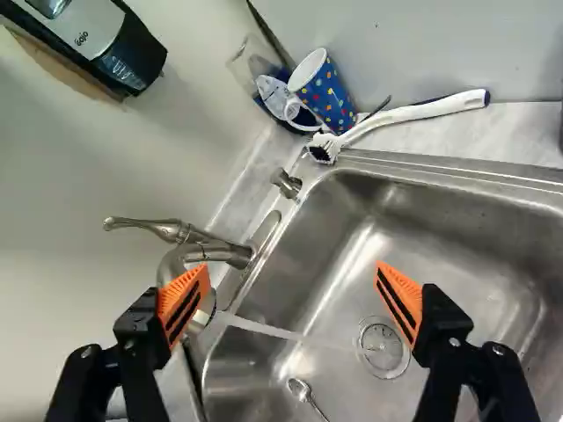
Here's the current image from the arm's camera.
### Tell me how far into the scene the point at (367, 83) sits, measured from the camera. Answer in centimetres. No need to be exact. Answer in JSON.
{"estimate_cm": 37}

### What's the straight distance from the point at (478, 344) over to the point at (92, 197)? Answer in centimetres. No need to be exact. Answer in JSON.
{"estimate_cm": 71}

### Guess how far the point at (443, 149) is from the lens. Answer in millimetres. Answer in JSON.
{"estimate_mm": 295}

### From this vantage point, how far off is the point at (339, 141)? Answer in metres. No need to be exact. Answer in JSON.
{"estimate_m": 0.41}

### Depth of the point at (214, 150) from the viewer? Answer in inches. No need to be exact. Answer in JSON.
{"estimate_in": 18}

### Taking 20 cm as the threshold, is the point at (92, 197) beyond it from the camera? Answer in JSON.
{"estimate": true}

